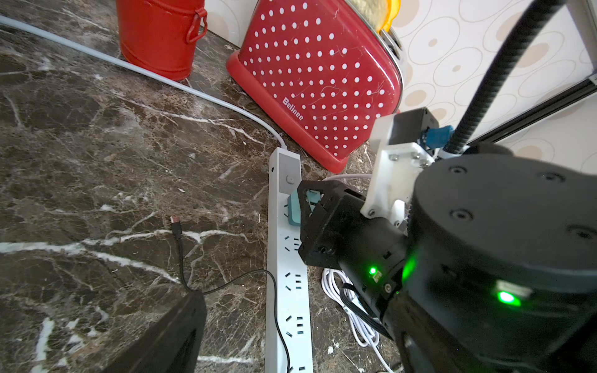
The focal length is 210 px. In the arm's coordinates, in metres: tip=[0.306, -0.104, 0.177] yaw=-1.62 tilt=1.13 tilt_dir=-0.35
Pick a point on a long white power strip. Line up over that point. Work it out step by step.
Long white power strip: pixel (287, 266)
Spot straight below the gripper: (210, 319)
Gap right in the image ≈ 0.072 m
Gap up in the image ≈ 0.052 m
Image right, in the arm's axes = (cos(yaw), sin(yaw)) = (cos(-1.62), sin(-1.62)) = (-0.049, -0.999)
Image up, in the arm's axes = (-sin(yaw), cos(yaw)) = (0.999, -0.049)
Move = gap right × image right + gap up × image up = 0.072 × (-0.049, -0.999) + 0.052 × (0.999, -0.049) = (0.048, -0.074) m
Target = tip + move = (0.306, -0.104) + (0.048, -0.074) = (0.354, -0.178) m
Length of the move = √(0.048² + (-0.074)²) = 0.088 m
Lined up to begin with (within 0.02 m)? 0.088 ≥ 0.02, so no
